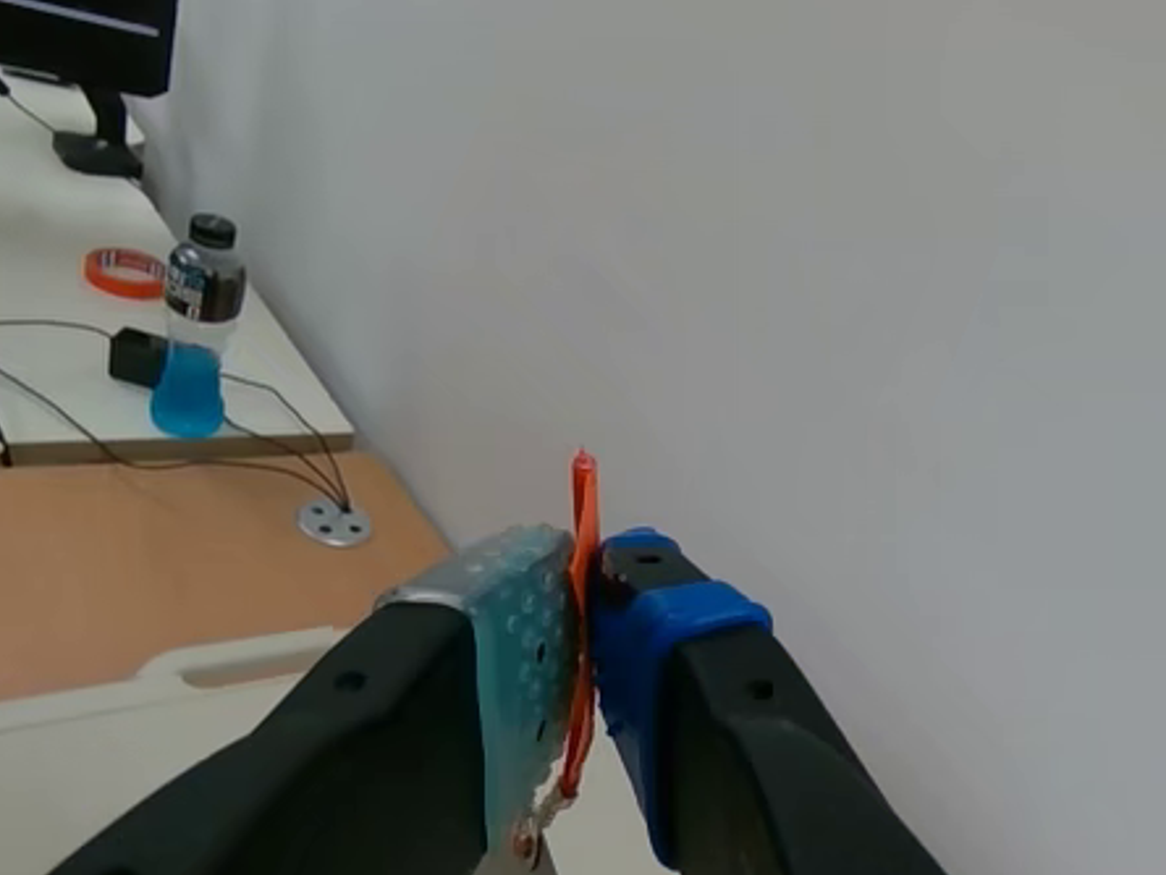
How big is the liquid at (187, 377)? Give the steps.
Actual size ≈ 9.4 cm
Edge pixels: (187, 344), (187, 436)
Size in pixels = 436 − 344 = 92 px
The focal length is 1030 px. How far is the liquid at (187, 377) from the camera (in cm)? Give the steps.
Depth = focal length × actual size ÷ size in pixels = 1030 × 9.4 ÷ 92 = 105.2 cm
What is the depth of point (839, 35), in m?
0.66
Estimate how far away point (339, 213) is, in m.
1.17
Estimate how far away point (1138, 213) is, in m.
0.54
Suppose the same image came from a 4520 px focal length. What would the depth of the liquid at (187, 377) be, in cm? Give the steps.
Depth = focal length × actual size ÷ size in pixels = 4520 × 9.4 ÷ 92 = 461.8 cm
